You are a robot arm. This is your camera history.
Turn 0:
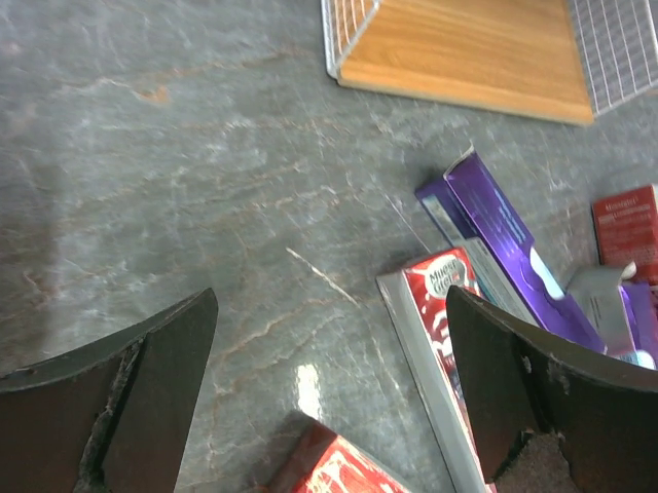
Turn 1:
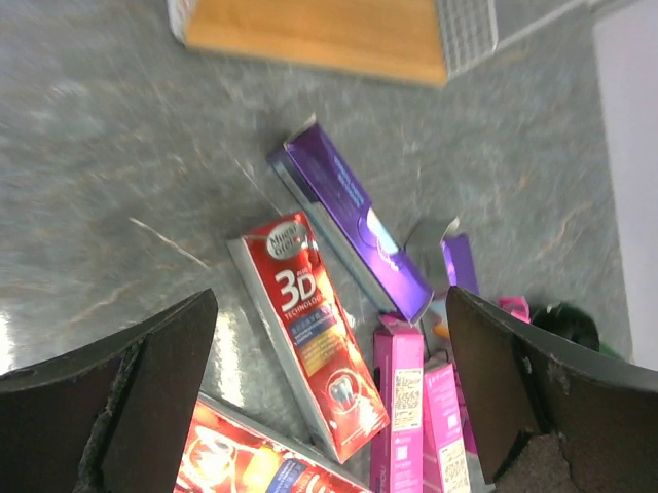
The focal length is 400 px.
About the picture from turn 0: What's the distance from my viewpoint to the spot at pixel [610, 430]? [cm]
I'd say 6.1 centimeters.
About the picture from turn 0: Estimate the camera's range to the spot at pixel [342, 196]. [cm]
Close to 30.6 centimeters.
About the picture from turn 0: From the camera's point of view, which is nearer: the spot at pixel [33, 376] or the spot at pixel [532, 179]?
It's the spot at pixel [33, 376].
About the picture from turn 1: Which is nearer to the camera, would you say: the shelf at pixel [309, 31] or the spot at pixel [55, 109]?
The spot at pixel [55, 109], it seems.
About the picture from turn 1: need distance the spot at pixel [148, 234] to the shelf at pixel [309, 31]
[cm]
It comes to 22.9 centimeters.
